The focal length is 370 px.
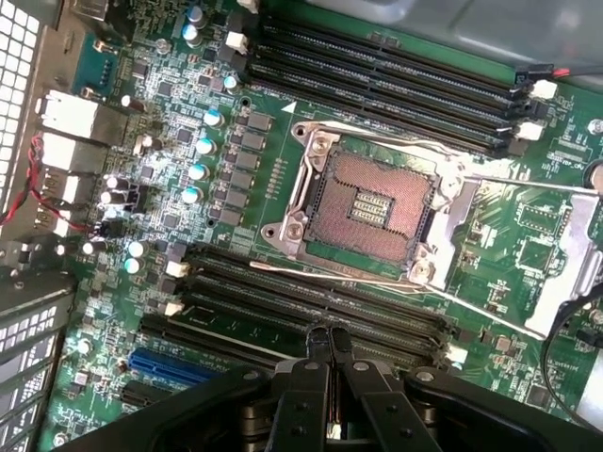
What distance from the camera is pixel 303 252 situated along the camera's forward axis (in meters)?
0.198

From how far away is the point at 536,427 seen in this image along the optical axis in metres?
0.078

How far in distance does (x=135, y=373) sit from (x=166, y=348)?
0.076 ft

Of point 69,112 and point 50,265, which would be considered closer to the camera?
point 69,112

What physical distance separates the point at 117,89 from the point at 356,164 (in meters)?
0.133

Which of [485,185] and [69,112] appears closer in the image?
[69,112]

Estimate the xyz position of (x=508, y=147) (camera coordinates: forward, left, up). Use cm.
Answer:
(17.5, -9.9, 3.9)

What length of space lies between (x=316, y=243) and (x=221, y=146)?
7.2 centimetres

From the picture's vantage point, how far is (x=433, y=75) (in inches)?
7.39

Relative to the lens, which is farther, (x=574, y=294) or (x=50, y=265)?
(x=50, y=265)

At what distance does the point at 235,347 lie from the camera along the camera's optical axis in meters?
0.196

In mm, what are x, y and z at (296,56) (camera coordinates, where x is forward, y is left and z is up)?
(190, 2, 90)

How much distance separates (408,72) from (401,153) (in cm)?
4.0

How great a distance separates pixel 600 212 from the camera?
13.8 centimetres

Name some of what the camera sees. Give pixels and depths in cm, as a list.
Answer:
- bare CPU socket (367, 207): 19.6 cm

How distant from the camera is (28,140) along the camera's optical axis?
0.545 ft

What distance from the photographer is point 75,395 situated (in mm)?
210

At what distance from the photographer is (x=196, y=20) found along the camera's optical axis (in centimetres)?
18.4
